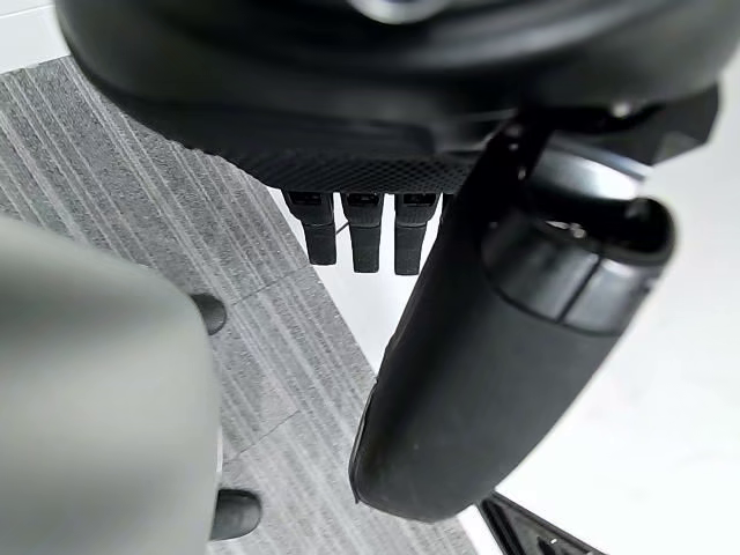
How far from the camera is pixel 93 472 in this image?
0.400 feet

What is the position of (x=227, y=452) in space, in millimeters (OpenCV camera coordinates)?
(-246, 245, 531)

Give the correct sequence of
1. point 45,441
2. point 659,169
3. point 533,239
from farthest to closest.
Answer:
point 659,169, point 45,441, point 533,239

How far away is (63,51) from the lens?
0.47 m

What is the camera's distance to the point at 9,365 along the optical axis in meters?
0.12

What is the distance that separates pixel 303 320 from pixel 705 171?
0.54 meters

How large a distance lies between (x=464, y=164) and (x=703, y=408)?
0.21 meters

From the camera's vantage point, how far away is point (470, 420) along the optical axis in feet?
0.17

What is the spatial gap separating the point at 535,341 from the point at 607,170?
0.91 inches

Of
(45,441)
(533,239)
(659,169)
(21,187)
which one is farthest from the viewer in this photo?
(21,187)

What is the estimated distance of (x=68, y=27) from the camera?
0.04 m

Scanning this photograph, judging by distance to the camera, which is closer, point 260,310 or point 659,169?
point 659,169

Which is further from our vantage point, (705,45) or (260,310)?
(260,310)

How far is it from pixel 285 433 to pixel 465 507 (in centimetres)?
56.7

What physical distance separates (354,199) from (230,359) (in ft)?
1.66

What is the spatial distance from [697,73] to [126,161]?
648mm

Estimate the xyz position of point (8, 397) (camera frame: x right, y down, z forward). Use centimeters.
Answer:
(-12.7, 3.5, 11.2)

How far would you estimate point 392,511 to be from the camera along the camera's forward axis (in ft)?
0.23

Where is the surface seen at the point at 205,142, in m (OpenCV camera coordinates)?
(-0.032, -0.027, 0.060)

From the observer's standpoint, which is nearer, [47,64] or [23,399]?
[23,399]

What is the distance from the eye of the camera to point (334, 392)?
0.61m

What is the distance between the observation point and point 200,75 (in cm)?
4.6

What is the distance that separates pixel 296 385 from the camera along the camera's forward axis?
0.58 metres
